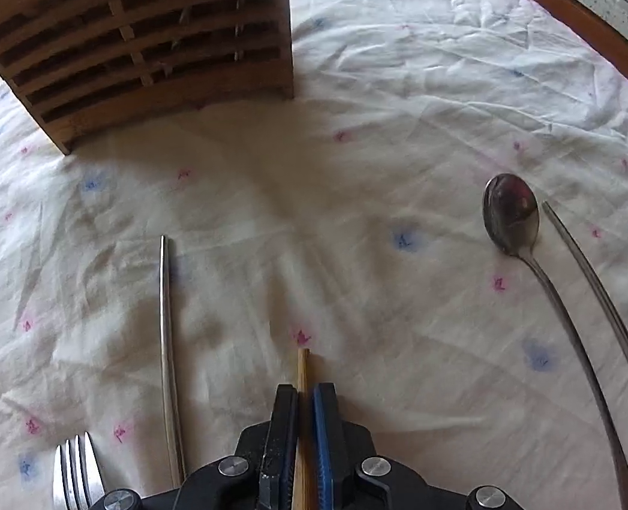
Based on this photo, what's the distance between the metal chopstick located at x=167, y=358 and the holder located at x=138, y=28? Close to 15 cm.
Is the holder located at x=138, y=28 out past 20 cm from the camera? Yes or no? No
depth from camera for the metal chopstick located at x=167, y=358 It's 13 cm away.
